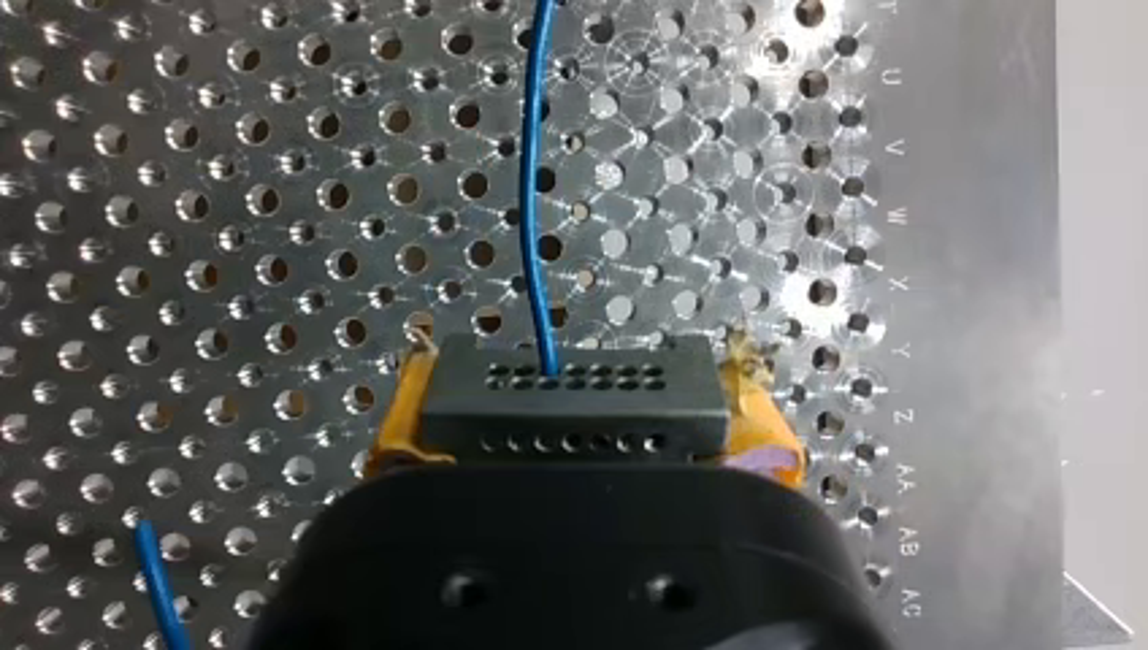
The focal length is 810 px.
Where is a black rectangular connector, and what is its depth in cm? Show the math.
Location: (632, 404)
Endpoints: (426, 399), (724, 399)
Span in the image = 724 - 426 = 298 px
Actual span ≈ 4.1 cm
Distance = focal length * actual span / span in the image = 810 * 4.1 / 298 = 11.1 cm
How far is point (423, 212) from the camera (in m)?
0.236
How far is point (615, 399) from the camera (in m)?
0.111
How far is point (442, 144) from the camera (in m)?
0.235
